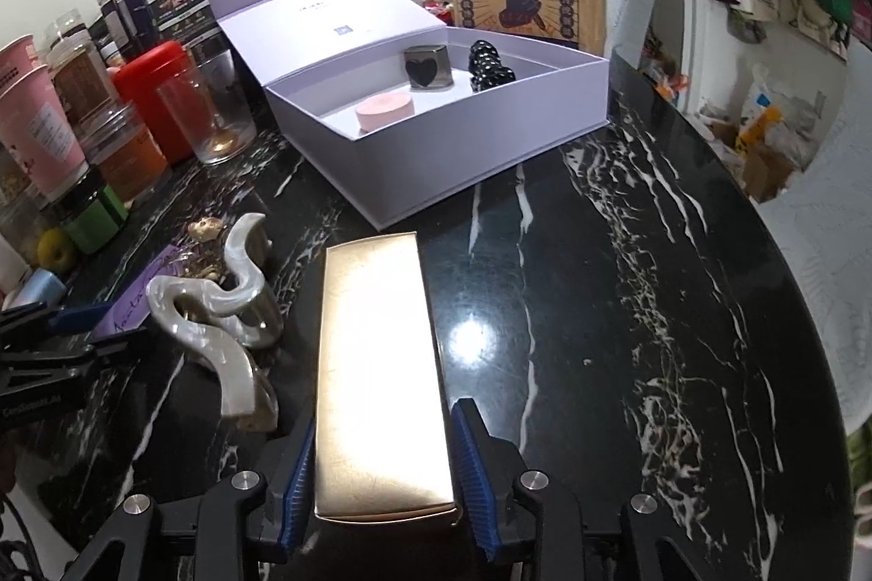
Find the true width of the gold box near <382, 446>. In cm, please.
3.5 centimetres.
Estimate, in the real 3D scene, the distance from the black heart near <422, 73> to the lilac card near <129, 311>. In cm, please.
34.2 centimetres.
